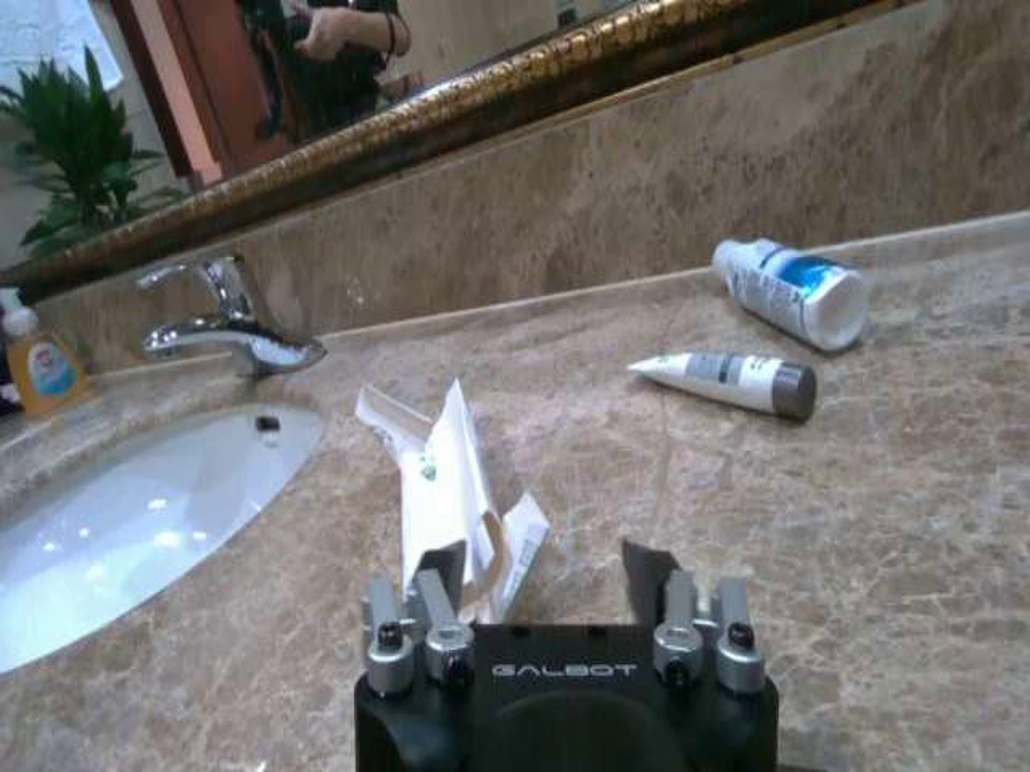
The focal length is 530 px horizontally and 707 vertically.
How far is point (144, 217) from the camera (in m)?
0.767
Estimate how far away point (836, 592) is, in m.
0.192
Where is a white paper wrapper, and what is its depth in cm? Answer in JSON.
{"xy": [448, 507], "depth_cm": 27.3}
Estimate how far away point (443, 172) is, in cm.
55.6
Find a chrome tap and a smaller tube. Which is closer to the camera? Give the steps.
Chrome tap: pixel (245, 325), depth ≈ 60.5 cm
Smaller tube: pixel (766, 385), depth ≈ 27.9 cm
Comparison: 27.9 < 60.5
Answer: smaller tube
